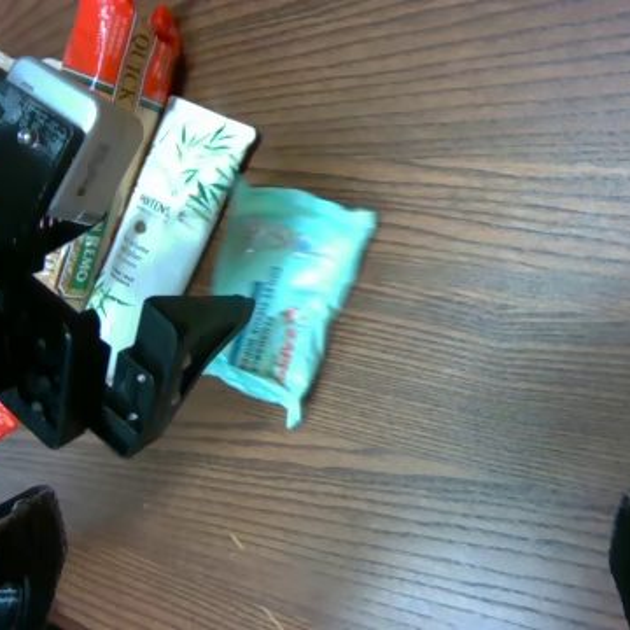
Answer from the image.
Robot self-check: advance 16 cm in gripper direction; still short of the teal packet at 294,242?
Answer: yes
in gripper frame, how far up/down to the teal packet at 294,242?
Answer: 2.9 cm down
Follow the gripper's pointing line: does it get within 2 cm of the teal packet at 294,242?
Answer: no
